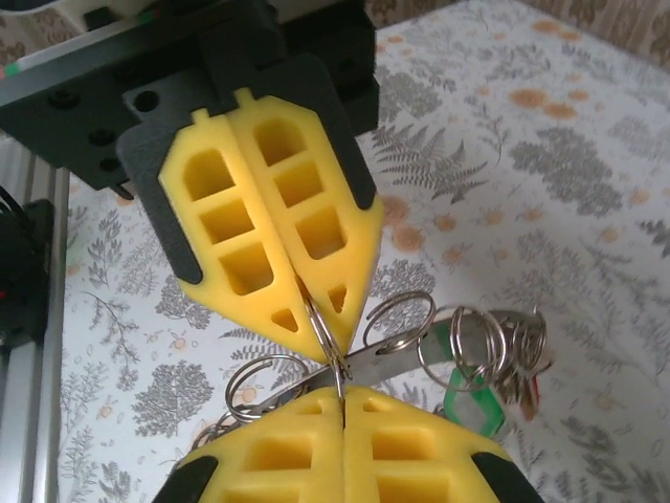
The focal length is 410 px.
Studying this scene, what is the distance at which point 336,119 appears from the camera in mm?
95

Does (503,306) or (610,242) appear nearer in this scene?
(503,306)

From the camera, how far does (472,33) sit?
59.6cm

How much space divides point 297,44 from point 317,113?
42 mm

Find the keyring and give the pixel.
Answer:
[399,347]

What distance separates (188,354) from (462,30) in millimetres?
580

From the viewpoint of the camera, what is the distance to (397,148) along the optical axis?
18.05 inches

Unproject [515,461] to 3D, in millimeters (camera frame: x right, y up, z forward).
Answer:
(112, -133, 255)

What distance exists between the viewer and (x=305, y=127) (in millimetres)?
95

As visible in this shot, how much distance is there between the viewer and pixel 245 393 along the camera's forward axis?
1.009 feet

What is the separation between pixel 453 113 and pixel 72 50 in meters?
0.449

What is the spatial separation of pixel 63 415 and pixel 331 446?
0.344 meters

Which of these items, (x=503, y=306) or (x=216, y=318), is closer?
(x=503, y=306)

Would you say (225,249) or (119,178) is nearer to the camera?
(225,249)

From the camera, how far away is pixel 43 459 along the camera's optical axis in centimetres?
29.9

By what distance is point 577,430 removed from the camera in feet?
0.855

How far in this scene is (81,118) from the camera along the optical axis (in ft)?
0.337

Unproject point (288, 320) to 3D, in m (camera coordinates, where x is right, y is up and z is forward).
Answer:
(-0.012, -0.016, 0.097)
